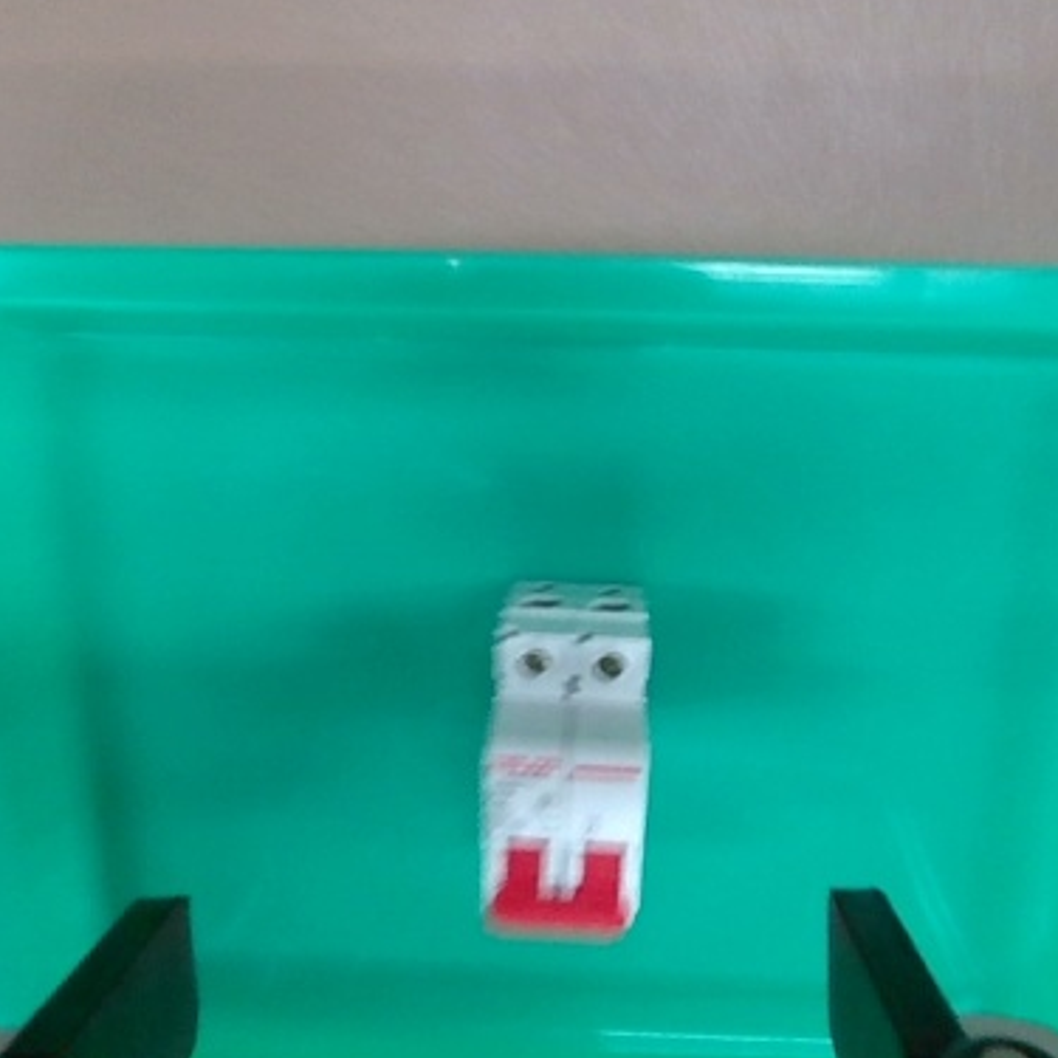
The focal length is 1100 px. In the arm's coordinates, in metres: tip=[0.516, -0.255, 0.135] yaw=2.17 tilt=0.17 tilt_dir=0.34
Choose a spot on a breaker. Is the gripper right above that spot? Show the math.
Breaker: pixel (568, 797)
Spot straight below the gripper: (550, 647)
Offset right in the picture ~ 0.004 m
Offset up in the picture ~ -0.027 m
Picture right, in the arm's axes = (cos(yaw), sin(yaw)) = (cos(2.17), sin(2.17)) = (-0.564, 0.826)
Picture up, in the arm's axes = (-sin(yaw), cos(yaw)) = (-0.826, -0.564)
Move = offset right * picture right + offset up * picture up = 0.004 * (-0.564, 0.826) + (-0.027) * (-0.826, -0.564) = (0.020, 0.019) m
New position = tip + move = (0.516, -0.255) + (0.020, 0.019) = (0.536, -0.236) m
Distance to move = sqrt(0.020**2 + 0.019**2) = 0.028 m
Lined up (within 0.02 m)? 0.028 >= 0.02, so no
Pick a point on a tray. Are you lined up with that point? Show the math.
Tray: pixel (1000, 568)
Spot straight below the gripper: (550, 647)
Offset right in the picture ~ 0.119 m
Offset up in the picture ~ 0.006 m
Picture right, in the arm's axes = (cos(yaw), sin(yaw)) = (cos(2.17), sin(2.17)) = (-0.564, 0.826)
Picture up, in the arm's axes = (-sin(yaw), cos(yaw)) = (-0.826, -0.564)
Move = offset right * picture right + offset up * picture up = 0.119 * (-0.564, 0.826) + 0.006 * (-0.826, -0.564) = (-0.072, 0.095) m
New position = tip + move = (0.516, -0.255) + (-0.072, 0.095) = (0.444, -0.160) m
Distance to move = sqrt((-0.072)**2 + 0.095**2) = 0.119 m
Lined up (within 0.02 m)? 0.119 >= 0.02, so no
